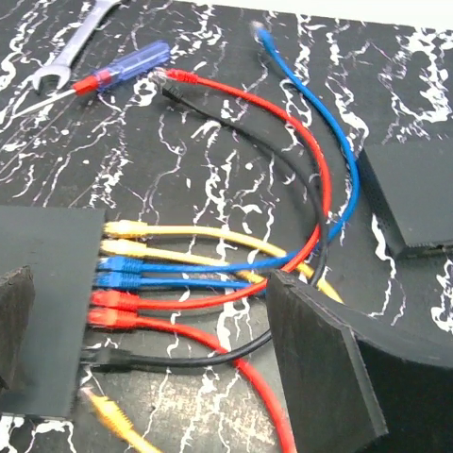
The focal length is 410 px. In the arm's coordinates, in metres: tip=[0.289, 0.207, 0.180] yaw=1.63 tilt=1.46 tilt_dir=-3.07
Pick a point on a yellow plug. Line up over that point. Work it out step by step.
Yellow plug: at (125, 228)
Going straight down, the gripper lands at: (175, 385)
Error right in the image ~ -0.038 m
Error up in the image ~ 0.119 m
Image right, in the arm's axes = (cos(yaw), sin(yaw)) = (cos(1.63), sin(1.63)) = (-0.059, 0.998)
Image up, in the arm's axes = (-sin(yaw), cos(yaw)) = (-0.998, -0.059)
Move = error right * image right + error up * image up = -0.038 * (-0.059, 0.998) + 0.119 * (-0.998, -0.059) = (-0.117, -0.045) m
Target = tip + move = (0.289, 0.207) + (-0.117, -0.045) = (0.172, 0.162) m
Distance to move = sqrt((-0.117)**2 + (-0.045)**2) = 0.125 m
Lined up to begin with (within 0.02 m)? 0.125 >= 0.02, so no
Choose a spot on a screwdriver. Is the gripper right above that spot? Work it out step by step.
Screwdriver: at (152, 56)
Going straight down, the gripper lands at: (175, 385)
Error right in the image ~ -0.019 m
Error up in the image ~ 0.346 m
Image right, in the arm's axes = (cos(yaw), sin(yaw)) = (cos(1.63), sin(1.63)) = (-0.059, 0.998)
Image up, in the arm's axes = (-sin(yaw), cos(yaw)) = (-0.998, -0.059)
Move = error right * image right + error up * image up = -0.019 * (-0.059, 0.998) + 0.346 * (-0.998, -0.059) = (-0.344, -0.039) m
Target = tip + move = (0.289, 0.207) + (-0.344, -0.039) = (-0.055, 0.168) m
Distance to move = sqrt((-0.344)**2 + (-0.039)**2) = 0.346 m
Lined up (within 0.02 m)? 0.346 >= 0.02, so no
